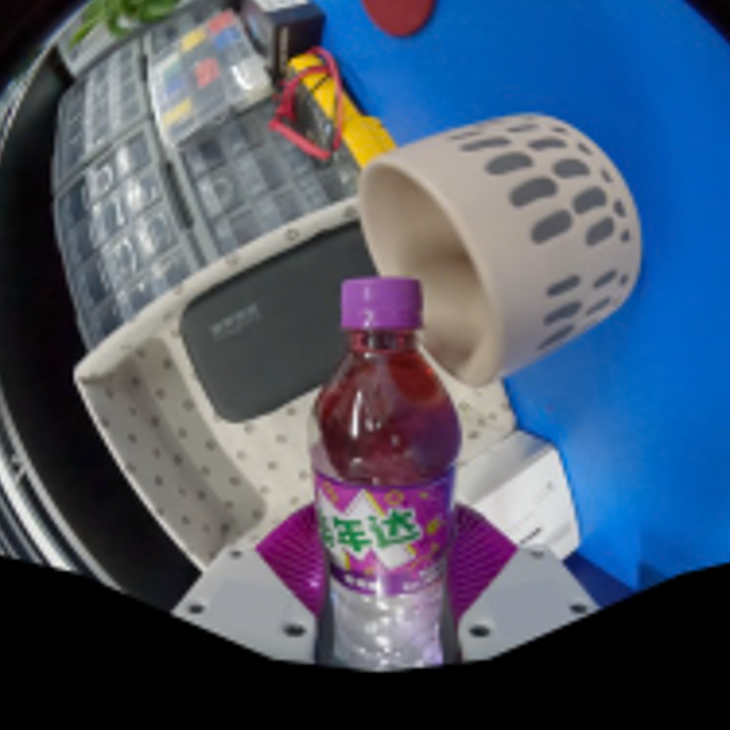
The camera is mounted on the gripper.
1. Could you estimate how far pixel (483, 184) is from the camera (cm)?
Roughly 8 cm
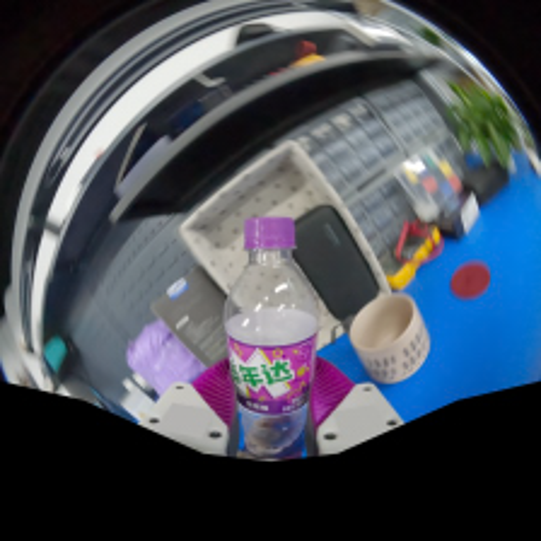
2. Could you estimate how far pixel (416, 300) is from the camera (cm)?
Roughly 31 cm
